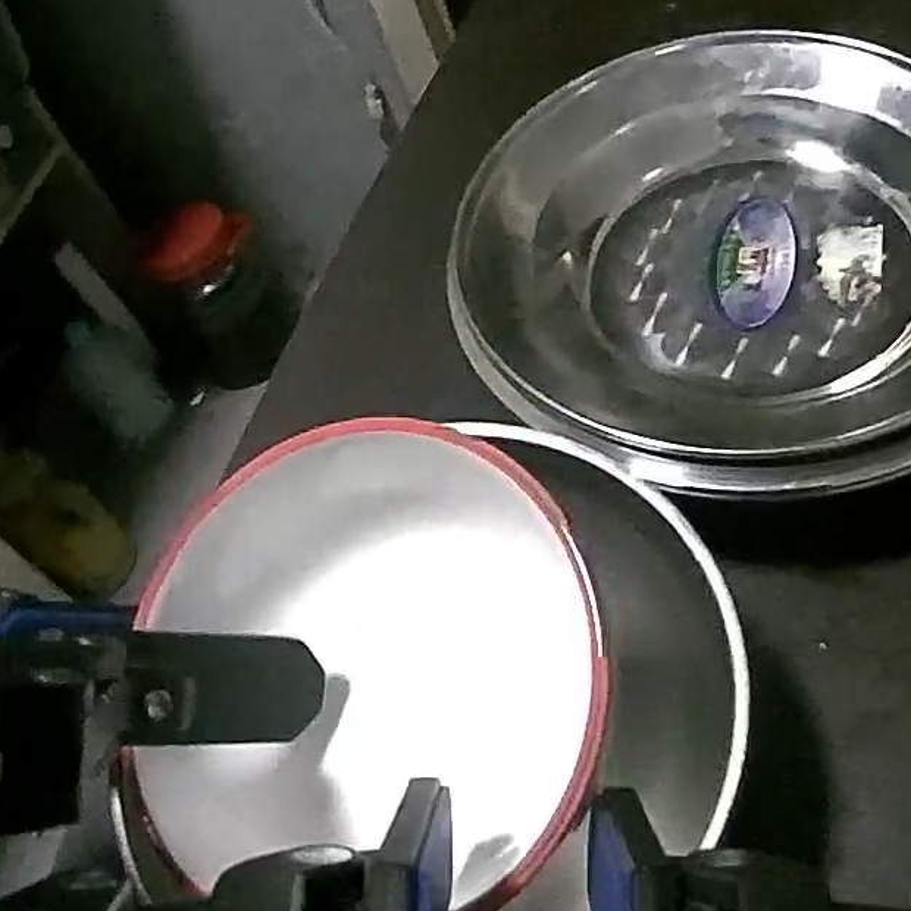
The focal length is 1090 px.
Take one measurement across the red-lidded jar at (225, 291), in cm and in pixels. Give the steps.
Real size: about 12.4 cm
Endpoints: (186, 316), (269, 265)
Size in pixels = sqrt((269 - 186)^2 + (316 - 265)^2) = 97 px
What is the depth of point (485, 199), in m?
0.295
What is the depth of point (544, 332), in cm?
27.8
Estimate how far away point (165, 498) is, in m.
1.337
